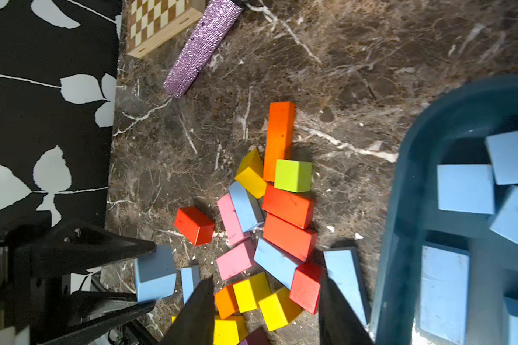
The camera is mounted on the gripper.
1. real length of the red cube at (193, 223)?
2.5 in
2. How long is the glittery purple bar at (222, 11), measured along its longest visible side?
6.9 in
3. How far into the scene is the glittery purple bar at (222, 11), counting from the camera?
13.4 in
